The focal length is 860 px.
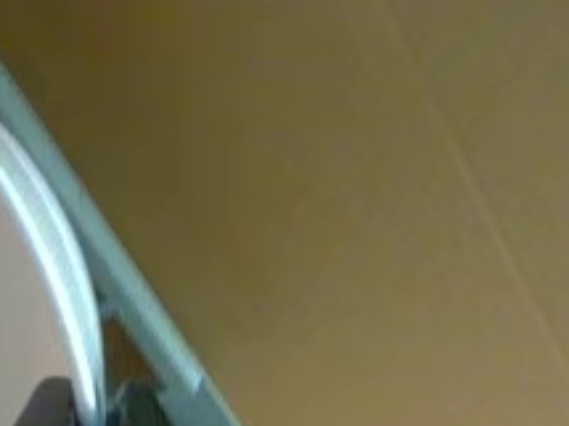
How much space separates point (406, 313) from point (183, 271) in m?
0.076

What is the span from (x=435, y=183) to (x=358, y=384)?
0.088 metres

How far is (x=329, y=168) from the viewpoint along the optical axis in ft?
0.942

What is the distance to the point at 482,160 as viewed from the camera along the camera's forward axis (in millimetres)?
286

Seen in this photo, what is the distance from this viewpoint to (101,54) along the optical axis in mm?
269

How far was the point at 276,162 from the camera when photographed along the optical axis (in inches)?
11.28

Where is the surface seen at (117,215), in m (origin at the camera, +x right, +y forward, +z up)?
(-0.058, 0.298, -0.001)

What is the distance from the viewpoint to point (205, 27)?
0.868 feet

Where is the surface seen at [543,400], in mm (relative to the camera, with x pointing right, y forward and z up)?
(85, 333, -63)

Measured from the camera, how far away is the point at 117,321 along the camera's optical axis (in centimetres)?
30.2

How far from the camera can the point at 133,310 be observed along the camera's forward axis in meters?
0.299

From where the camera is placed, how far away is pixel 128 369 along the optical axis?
0.311m

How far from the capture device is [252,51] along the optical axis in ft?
0.880

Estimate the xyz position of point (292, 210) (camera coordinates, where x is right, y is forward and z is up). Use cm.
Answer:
(0.1, 29.5, 0.1)
